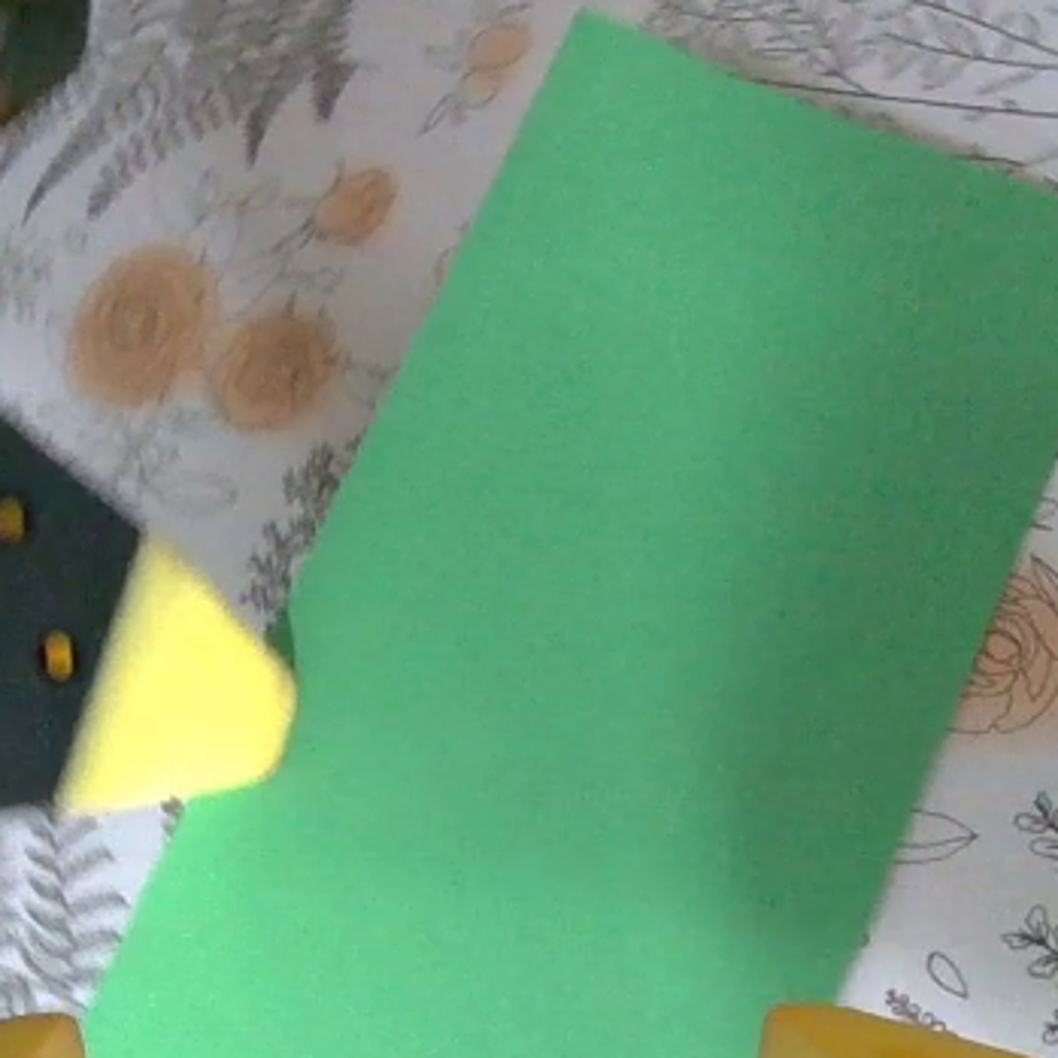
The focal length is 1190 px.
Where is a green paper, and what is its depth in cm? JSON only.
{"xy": [674, 535], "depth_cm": 19.0}
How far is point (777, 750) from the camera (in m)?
0.182
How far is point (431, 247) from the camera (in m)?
0.241
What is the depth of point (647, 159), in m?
0.207
